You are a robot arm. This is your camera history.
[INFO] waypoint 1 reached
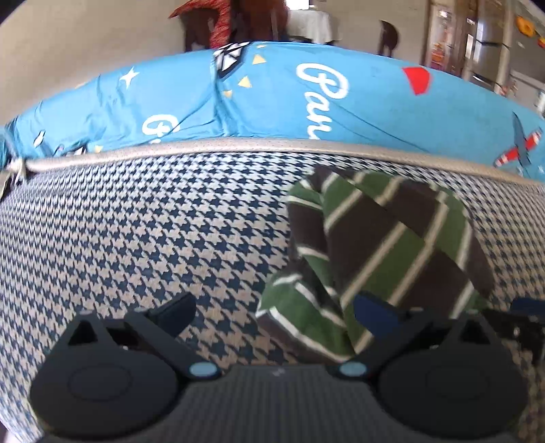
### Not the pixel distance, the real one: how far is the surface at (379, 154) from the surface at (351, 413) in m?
Roughly 0.411 m.

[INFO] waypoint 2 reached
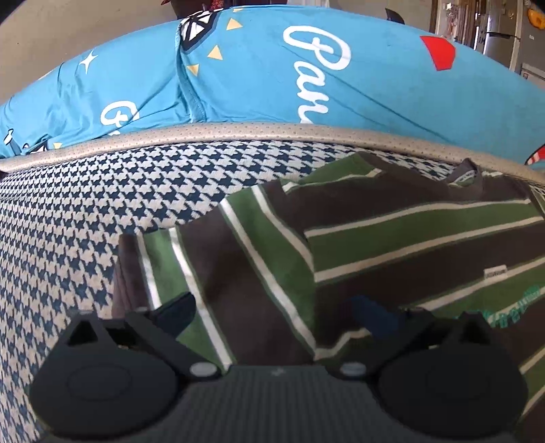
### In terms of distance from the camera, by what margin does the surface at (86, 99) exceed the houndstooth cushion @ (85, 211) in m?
Depth difference is 0.063 m.

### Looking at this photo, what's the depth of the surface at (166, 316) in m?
0.098 m from the camera.

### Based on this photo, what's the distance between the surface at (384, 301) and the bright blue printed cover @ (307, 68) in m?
The distance is about 0.273 m.

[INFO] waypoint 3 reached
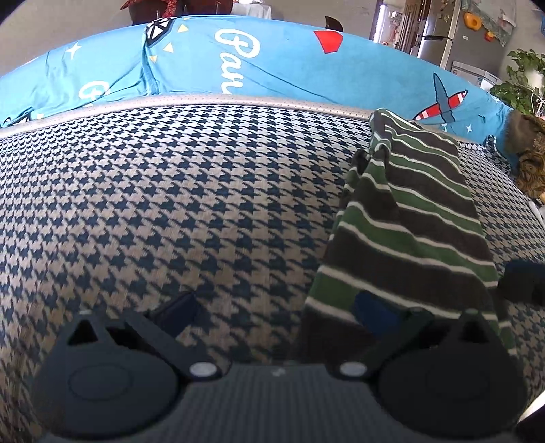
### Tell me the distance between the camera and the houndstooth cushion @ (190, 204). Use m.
Maybe 0.217 m.

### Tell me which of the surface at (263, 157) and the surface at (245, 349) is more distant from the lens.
The surface at (263, 157).

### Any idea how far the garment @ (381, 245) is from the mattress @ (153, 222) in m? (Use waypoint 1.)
It's about 0.262 m.

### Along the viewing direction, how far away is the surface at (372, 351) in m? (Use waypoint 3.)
It's roughly 0.065 m from the lens.

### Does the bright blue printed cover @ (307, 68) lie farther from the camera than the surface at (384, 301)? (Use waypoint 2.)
yes

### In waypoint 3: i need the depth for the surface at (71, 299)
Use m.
Close to 0.132 m.

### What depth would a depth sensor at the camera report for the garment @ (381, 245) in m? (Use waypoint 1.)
It's roughly 0.182 m from the lens.

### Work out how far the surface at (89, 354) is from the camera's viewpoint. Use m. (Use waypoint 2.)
Maybe 0.055 m.

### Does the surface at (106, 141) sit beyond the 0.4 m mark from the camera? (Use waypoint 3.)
no

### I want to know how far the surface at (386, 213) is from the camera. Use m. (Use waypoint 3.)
About 0.218 m.

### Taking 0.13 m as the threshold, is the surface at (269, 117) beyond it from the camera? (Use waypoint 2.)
yes

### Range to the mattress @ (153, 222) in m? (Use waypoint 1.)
The camera is 0.293 m from the mattress @ (153, 222).

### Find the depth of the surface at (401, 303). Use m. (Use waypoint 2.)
Somewhere near 0.150 m.

